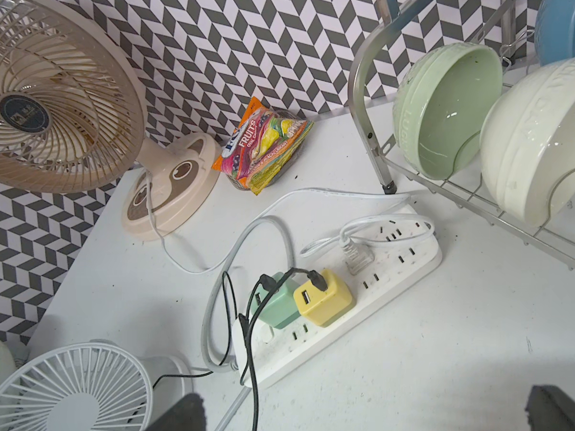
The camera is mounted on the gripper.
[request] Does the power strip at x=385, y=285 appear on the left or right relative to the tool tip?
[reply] right
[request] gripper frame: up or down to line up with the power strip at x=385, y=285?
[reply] down
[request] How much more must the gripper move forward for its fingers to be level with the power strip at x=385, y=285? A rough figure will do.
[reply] around 0.19 m
